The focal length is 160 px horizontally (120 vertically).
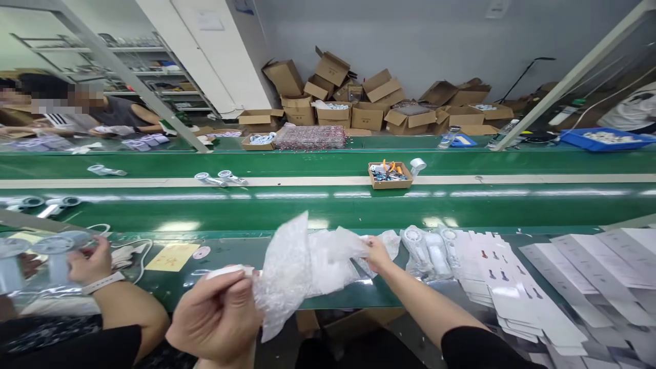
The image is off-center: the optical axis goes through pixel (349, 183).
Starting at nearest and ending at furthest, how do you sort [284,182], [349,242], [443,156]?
[349,242] < [284,182] < [443,156]

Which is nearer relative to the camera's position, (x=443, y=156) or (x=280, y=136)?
(x=280, y=136)

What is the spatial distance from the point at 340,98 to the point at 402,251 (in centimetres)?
355.6

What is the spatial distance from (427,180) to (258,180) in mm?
925

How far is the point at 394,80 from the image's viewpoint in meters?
2.821

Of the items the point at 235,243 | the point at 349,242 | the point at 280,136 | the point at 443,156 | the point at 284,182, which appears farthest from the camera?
the point at 443,156

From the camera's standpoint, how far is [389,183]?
0.775 m

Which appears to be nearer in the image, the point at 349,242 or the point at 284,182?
the point at 349,242

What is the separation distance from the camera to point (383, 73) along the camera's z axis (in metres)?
2.725

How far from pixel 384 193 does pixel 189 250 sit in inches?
33.90

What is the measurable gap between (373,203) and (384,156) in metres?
0.580

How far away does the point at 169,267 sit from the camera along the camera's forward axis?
53.3 centimetres

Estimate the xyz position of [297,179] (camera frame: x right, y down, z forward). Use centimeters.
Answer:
(-27.6, -3.0, 85.4)

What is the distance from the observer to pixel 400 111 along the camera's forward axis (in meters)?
2.695

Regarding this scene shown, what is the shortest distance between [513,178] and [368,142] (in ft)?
3.031

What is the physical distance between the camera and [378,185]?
76.8 cm

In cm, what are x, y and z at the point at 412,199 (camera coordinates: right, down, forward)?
(30.8, 10.2, 78.9)

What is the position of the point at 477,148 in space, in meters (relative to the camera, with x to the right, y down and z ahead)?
(0.943, -0.346, 1.189)

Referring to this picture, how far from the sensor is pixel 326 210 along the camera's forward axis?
731 millimetres

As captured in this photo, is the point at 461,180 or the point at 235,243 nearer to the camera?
the point at 235,243

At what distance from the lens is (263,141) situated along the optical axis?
3.738 ft

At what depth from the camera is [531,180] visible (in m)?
0.934

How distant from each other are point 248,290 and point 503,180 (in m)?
1.252
